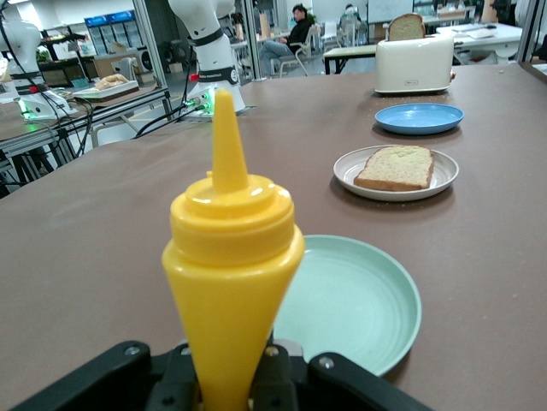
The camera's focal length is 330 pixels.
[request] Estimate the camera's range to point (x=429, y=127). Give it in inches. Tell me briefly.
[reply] Point (x=429, y=127) sits 28 inches from the camera.
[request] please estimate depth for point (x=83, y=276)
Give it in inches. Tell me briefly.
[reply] The z-distance from the camera to point (x=83, y=276) is 17 inches.
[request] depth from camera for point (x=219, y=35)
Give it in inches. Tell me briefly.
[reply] From the viewpoint of this photo, point (x=219, y=35) is 40 inches away.
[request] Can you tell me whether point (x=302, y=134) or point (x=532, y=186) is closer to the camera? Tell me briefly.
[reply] Measured from the camera, the closer of point (x=302, y=134) and point (x=532, y=186) is point (x=532, y=186).
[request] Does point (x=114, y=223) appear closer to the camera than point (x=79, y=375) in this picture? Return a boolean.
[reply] false
